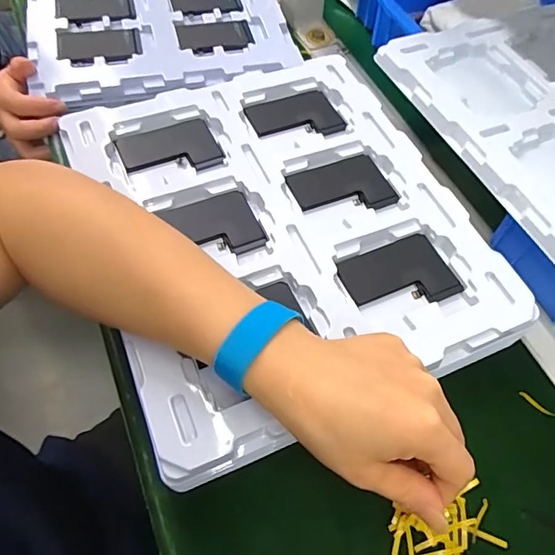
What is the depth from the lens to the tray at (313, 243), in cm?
37.8
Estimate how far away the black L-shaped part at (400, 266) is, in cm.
35.3
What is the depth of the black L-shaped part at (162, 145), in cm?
40.7
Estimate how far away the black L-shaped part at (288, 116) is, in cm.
43.8
